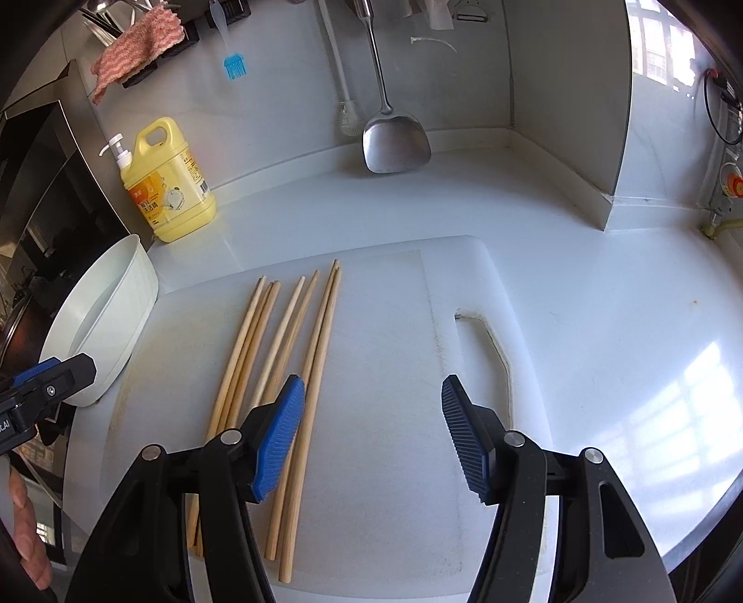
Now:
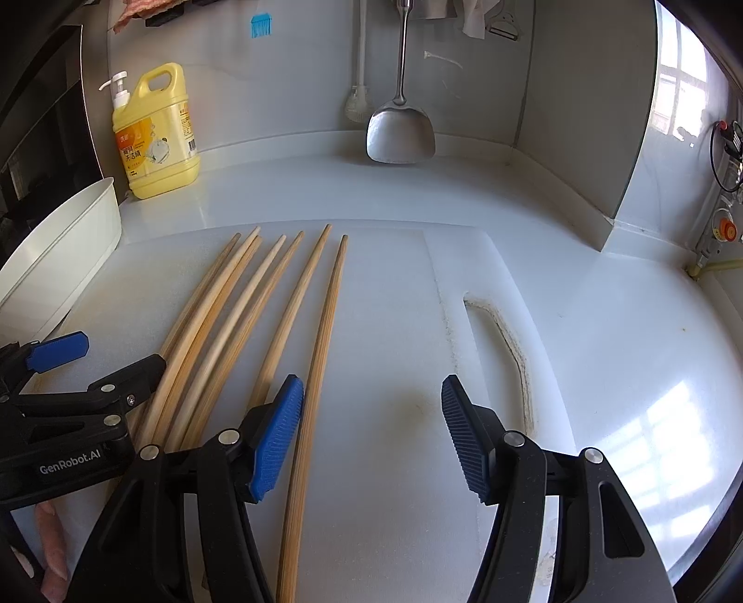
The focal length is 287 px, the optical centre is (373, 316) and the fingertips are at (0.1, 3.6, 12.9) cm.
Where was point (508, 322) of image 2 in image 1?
[496, 331]
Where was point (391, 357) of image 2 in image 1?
[390, 378]
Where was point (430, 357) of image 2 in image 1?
[422, 374]
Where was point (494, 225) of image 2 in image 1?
[491, 225]
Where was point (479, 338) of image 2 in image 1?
[469, 350]
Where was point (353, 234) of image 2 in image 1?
[355, 264]
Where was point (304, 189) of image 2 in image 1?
[314, 217]
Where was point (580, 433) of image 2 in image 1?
[569, 432]
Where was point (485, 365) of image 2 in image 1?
[473, 376]
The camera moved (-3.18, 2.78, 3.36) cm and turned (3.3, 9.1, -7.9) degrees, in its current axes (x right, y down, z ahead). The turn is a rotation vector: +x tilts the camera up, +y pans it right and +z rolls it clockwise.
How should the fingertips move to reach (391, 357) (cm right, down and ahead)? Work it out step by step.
In image 1: (390, 378)
Lens distortion: small
Without the rotation = (390, 378) rotated by (-3.3, -9.1, 7.9) degrees = (334, 395)
Disparity in x = 334 - 391 = -57 px
Pixels from centre = 334 - 373 = -39 px
Depth = (focal length × move right - pixels from centre × move ahead) / disparity = (287 × (-3.18) - (-39) × 3.36) / (-57) = (-912.66 - (-131.04)) / (-57) = -781.62 / (-57) = 13.7 cm
Right of the camera = (x - centre x) × depth / focal length = (391 - 373) × 13.7 / 287 = 0.9 cm
Down from the camera = (y - centre y) × depth / focal length = (357 - 316) × 13.7 / 287 = 2.0 cm
Offset = (right, down, depth) - fingertips = (0.9, 2.0, 13.7) - (0.1, 3.6, 12.9) = (0.8, -1.6, 0.8) cm
Between the fingers? maybe
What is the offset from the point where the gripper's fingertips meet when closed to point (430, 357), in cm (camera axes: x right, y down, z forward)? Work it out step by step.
In image 1: (422, 374)
Lens distortion: small
Without the rotation = (422, 374) rotated by (-3.3, -9.1, 7.9) degrees = (367, 394)
Disparity in x = 367 - 430 = -63 px
Pixels from centre = 367 - 373 = -6 px
Depth = (focal length × move right - pixels from centre × move ahead) / disparity = (287 × (-3.18) - (-6) × 3.36) / (-63) = (-912.66 - (-20.16)) / (-63) = -892.5 / (-63) = 14.2 cm
Right of the camera = (x - centre x) × depth / focal length = (430 - 373) × 14.2 / 287 = 2.8 cm
Down from the camera = (y - centre y) × depth / focal length = (357 - 316) × 14.2 / 287 = 2.0 cm
Offset = (right, down, depth) - fingertips = (2.8, 2.0, 14.2) - (0.1, 3.6, 12.9) = (2.7, -1.6, 1.3) cm
Between the fingers? no
